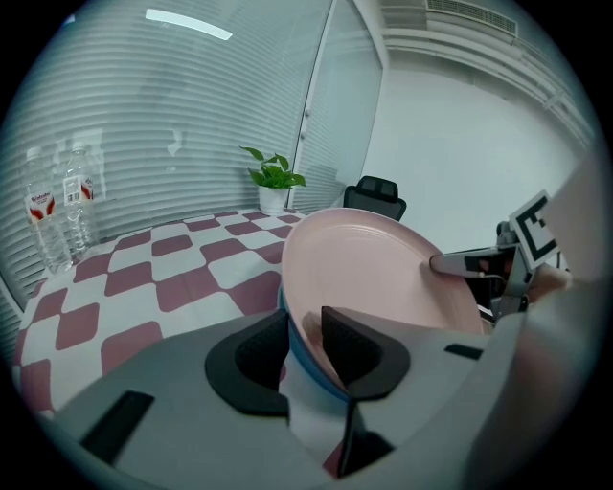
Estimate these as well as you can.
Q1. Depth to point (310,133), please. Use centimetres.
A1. 59.9 cm.

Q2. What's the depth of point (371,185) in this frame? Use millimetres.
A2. 1100 mm.

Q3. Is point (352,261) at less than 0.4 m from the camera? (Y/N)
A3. Y.

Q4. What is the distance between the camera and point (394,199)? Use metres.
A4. 1.024 m.

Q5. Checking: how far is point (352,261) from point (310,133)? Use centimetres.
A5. 69.9 cm.

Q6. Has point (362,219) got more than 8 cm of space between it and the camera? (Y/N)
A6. Y.

